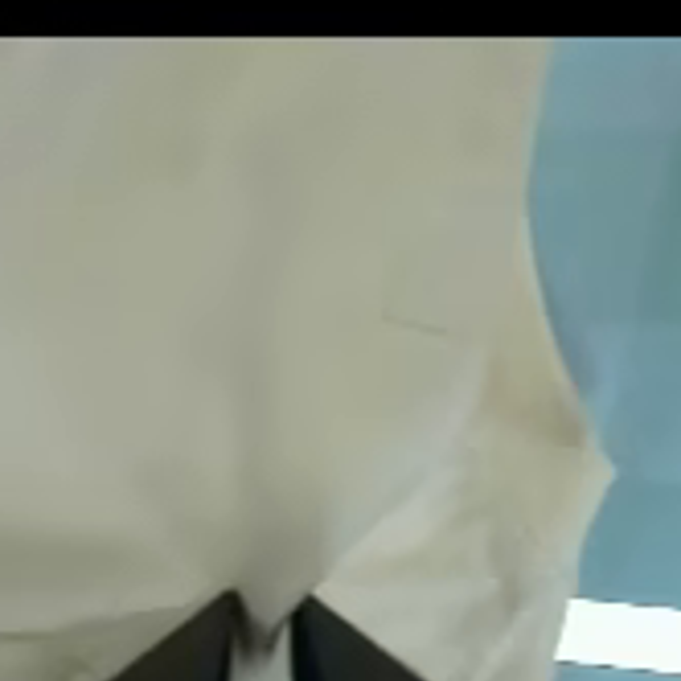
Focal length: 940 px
The 3D distance between the spot at <457, 465> and the spot at <457, 555> comes to 0.03 m.
Relative to the camera, the spot at <346, 662> sits at a depth of 0.15 m.
The spot at <174, 391> lies at roughly 0.25 m from the camera.
The photo places the spot at <457, 465> at a depth of 0.25 m.
Taking depth into account, the spot at <629, 223> and the spot at <469, 71> are 0.05 m apart.
The spot at <605, 116> appears at a camera distance of 0.22 m.
In the depth comparison of the spot at <457, 555> and the spot at <469, 71>, the closer one is the spot at <469, 71>.
The spot at <629, 223> lies at roughly 0.23 m from the camera.
